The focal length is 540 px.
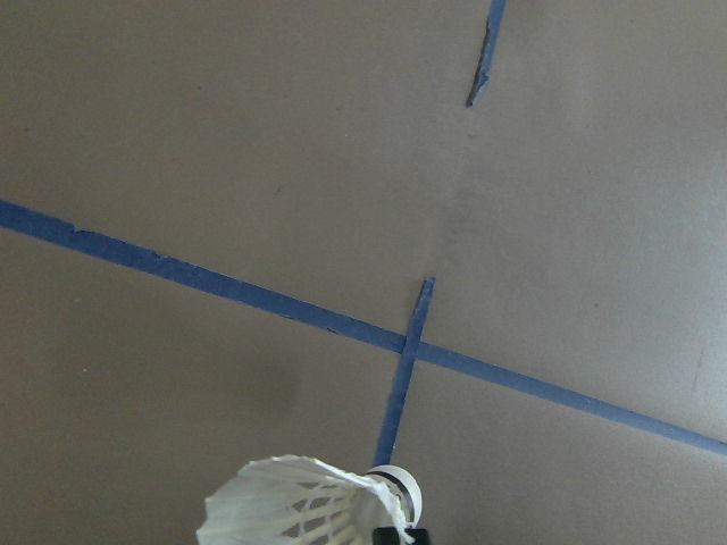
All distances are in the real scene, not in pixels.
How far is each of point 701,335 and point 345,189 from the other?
0.31m

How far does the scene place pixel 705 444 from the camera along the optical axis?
399 millimetres

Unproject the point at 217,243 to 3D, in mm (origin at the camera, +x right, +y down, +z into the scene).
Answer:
(-68, -18, 251)

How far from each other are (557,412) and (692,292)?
164 millimetres

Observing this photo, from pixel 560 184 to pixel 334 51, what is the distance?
171 millimetres

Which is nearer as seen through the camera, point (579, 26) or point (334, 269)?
point (334, 269)

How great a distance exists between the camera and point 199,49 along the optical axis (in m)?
0.25

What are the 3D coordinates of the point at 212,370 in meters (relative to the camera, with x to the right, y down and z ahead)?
(-0.069, 0.041, 0.246)

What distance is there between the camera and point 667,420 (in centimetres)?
38.2

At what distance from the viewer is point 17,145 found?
217mm

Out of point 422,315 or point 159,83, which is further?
point 422,315

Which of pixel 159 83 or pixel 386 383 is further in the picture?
pixel 386 383

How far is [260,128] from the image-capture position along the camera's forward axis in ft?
0.86

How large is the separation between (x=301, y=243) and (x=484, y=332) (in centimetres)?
12.3

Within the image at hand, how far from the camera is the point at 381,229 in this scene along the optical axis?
0.951ft

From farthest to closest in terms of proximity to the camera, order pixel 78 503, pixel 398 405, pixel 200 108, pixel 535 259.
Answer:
pixel 535 259 → pixel 398 405 → pixel 200 108 → pixel 78 503

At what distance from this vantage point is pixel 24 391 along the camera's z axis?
21.3 centimetres

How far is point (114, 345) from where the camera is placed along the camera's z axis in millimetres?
229

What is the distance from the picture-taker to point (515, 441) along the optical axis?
1.051 feet

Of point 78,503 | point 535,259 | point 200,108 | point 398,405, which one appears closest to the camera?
point 78,503

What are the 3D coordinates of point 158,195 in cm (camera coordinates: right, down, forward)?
(-9.2, -3.9, 24.0)

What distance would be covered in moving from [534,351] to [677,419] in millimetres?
144
